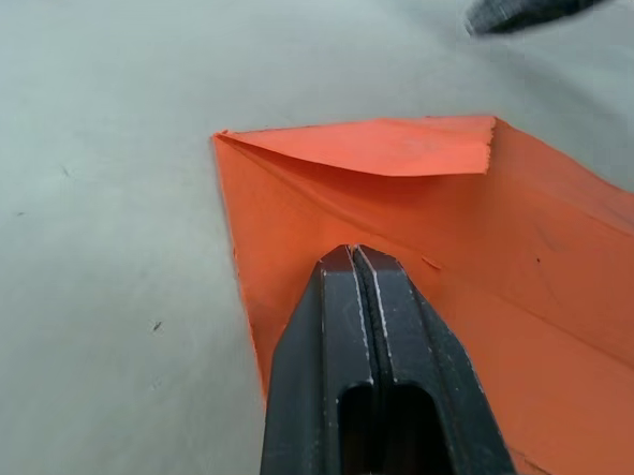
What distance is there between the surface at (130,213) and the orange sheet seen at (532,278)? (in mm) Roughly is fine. 105 millimetres
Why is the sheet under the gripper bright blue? The sheet isn't blue; it is orange.
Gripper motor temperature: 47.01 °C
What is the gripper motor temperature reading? 47.01 °C
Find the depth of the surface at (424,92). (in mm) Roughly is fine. 159 millimetres
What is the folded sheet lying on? The folded sheet is lying on a pale grey surface.
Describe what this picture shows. A dark gripper with its jaws together is over a creased orange sheet with a folded edge, on a pale grey surface with a few small dark specks.
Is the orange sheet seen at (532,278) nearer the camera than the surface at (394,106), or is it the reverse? the orange sheet seen at (532,278)
